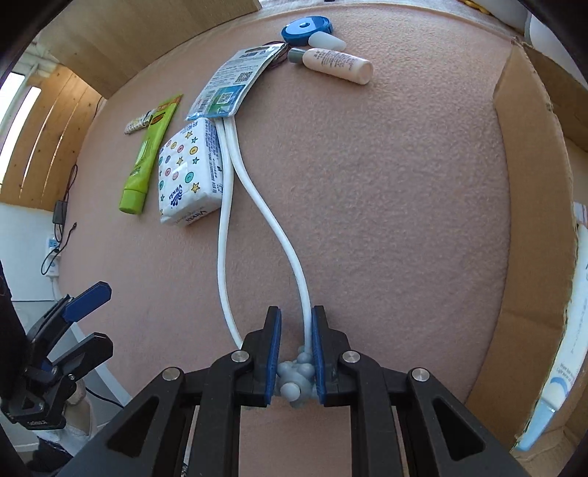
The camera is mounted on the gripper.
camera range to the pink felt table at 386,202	11.7cm.
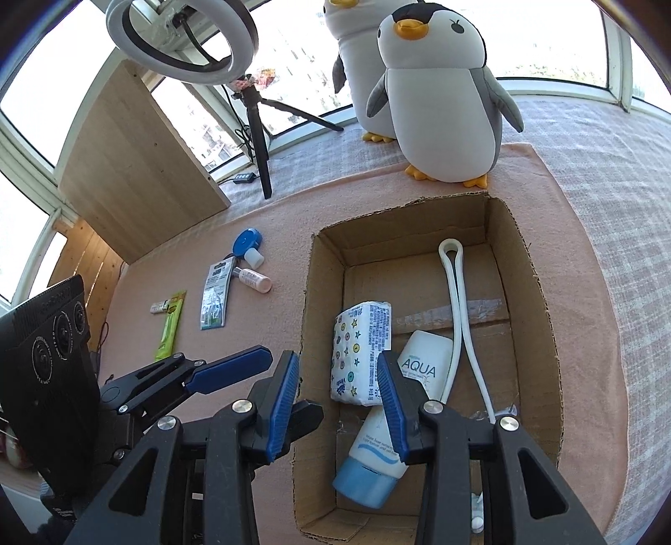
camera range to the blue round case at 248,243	36.3cm.
